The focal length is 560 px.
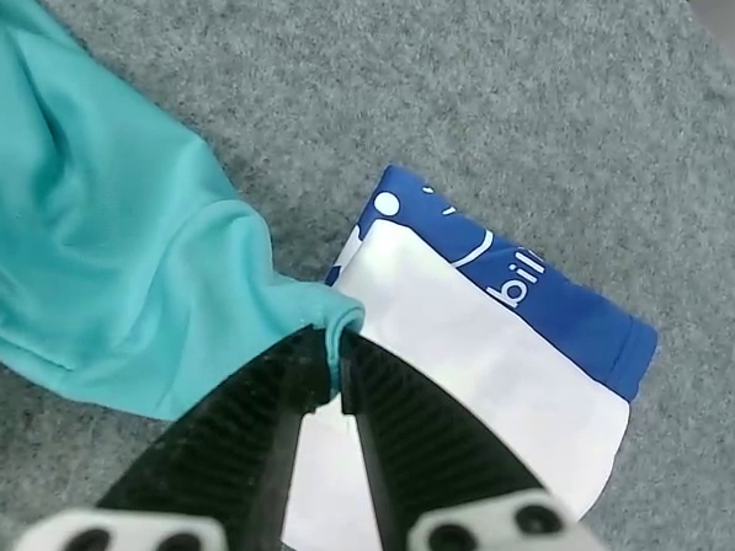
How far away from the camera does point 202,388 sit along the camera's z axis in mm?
183

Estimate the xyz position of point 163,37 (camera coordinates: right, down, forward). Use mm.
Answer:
(-84, -98, 230)

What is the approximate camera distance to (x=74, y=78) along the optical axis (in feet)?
0.642

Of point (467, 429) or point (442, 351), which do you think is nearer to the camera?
point (467, 429)

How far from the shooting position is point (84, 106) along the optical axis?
0.195 metres

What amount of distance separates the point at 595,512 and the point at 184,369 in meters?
0.265

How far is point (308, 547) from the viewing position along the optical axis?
0.215 m

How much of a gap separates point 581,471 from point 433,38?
0.716ft

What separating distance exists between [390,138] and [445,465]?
200 mm

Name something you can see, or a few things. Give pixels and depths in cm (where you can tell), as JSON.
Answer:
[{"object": "blue shirt", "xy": [560, 301], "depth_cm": 28.3}, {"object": "teal shirt", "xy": [94, 253], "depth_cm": 19.9}, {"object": "folded white shirt", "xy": [474, 401]}]

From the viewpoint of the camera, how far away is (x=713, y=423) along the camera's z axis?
358 mm

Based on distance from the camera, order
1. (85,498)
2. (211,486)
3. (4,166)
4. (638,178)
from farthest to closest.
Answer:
(638,178), (85,498), (4,166), (211,486)

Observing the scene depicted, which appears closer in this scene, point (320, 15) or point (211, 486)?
point (211, 486)

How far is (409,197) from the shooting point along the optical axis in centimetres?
25.3

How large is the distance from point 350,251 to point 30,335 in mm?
126

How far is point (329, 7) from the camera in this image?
251 millimetres

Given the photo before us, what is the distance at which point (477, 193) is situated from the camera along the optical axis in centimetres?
28.5

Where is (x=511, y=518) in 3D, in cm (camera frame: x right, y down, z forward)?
(2.0, 3.4, 7.9)
